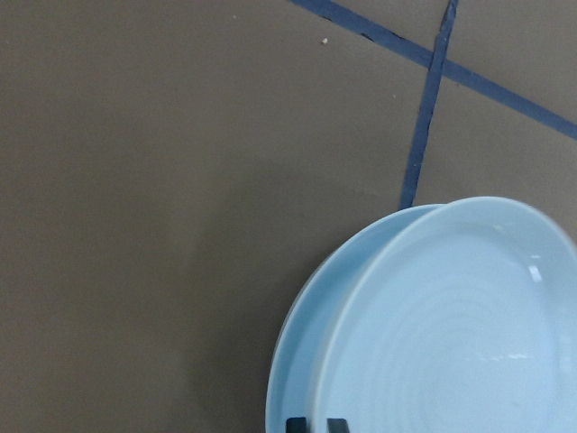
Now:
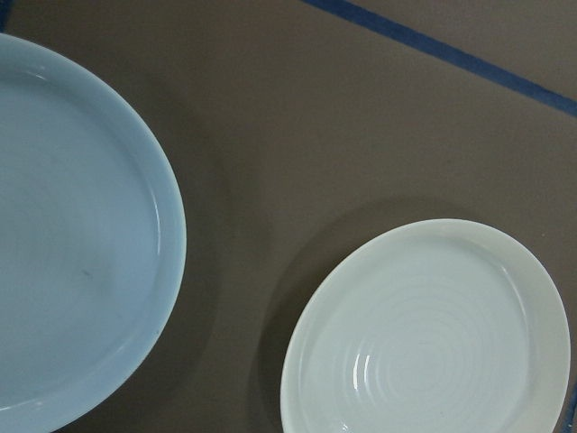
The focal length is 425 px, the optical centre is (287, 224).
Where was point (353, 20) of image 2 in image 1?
out of view
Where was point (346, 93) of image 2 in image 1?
out of view
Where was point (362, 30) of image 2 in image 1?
out of view
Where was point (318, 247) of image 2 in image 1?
out of view
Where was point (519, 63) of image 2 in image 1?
out of view
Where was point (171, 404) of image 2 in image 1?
out of view
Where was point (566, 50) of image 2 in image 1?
out of view
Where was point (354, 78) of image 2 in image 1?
out of view
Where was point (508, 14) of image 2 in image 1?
out of view
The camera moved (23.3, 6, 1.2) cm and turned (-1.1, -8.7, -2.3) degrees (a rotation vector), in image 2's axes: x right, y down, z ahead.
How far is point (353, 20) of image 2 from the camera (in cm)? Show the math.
Same point in image 1: out of view, so can't triangulate
Depth: about 24.4 cm
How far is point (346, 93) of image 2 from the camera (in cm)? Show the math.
Same point in image 1: out of view, so can't triangulate
Depth: about 24.7 cm
